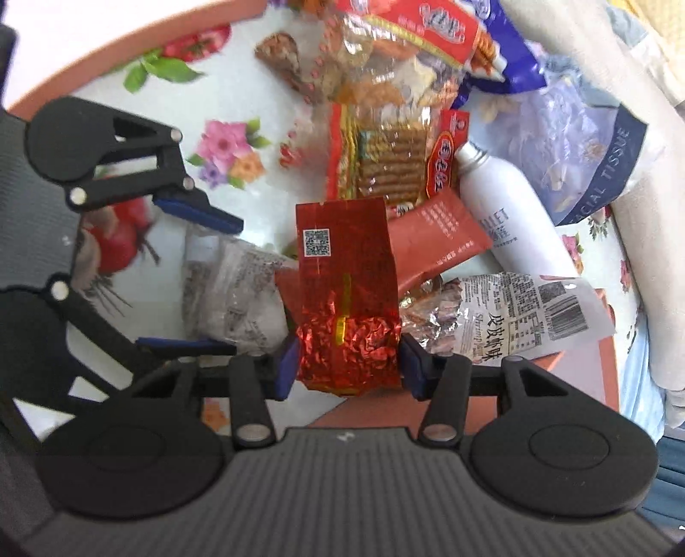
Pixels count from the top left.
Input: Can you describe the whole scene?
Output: Snack packets, a white spray bottle and a pack of tissues are crowded together on a surface printed with flowers and fruit. A black gripper at the bottom has its fingers around a shiny red packet, and another gripper reaches in from the left. Pale fabric lies along the right side.
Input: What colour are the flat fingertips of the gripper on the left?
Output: They are dark blue.
Input: What's the distance to the bluish facial tissue pack at (600, 146) from the camera position? Roughly is fine. Tell me briefly.
Output: About 19 centimeters from the camera.
Input: Which is nearest the camera out of the red pouch at (433, 240) and the spot at (522, 313)? Tell me briefly.
Output: Looks like the spot at (522, 313).
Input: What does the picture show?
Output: A black robotic gripper is at a red foil packet, above a flower-patterned surface cluttered with snack packets and other items.
